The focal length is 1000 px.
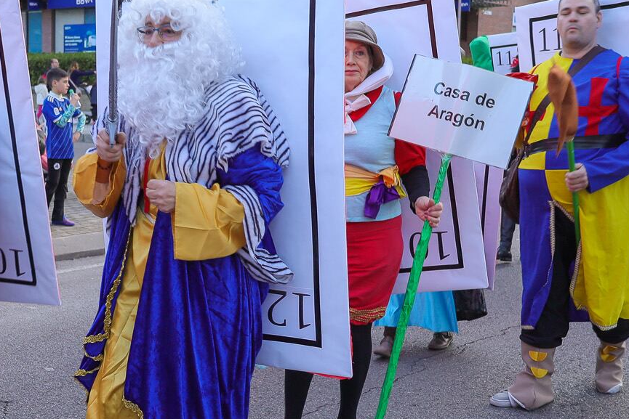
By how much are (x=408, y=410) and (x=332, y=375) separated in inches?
61.7

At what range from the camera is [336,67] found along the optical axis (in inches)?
116

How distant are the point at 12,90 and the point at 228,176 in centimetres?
108

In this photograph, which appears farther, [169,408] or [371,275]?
[371,275]

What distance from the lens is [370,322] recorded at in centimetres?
381

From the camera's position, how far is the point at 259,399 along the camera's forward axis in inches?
185

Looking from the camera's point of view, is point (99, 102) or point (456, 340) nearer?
point (99, 102)

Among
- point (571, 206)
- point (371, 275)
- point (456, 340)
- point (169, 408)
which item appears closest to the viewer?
point (169, 408)

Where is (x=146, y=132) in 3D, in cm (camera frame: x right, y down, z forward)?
(-49, -22, 286)

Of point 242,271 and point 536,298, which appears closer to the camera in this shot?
point 242,271

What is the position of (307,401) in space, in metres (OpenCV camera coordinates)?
(-0.04, 0.90, 4.70)

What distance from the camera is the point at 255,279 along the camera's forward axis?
3018 mm

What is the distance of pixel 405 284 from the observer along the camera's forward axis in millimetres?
4333

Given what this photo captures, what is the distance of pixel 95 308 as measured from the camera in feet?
21.8

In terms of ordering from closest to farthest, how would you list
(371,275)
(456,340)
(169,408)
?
(169,408) < (371,275) < (456,340)

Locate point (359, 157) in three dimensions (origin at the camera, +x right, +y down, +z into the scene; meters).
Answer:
(0.16, -0.19, 3.75)

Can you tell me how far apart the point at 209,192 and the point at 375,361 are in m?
2.92

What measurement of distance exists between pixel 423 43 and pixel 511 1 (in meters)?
37.2

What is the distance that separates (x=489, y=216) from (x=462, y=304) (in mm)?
961

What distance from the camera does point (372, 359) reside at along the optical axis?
5.55m

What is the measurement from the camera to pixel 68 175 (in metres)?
12.7

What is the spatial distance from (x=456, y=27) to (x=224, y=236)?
1717 millimetres

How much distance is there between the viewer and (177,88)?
278 cm
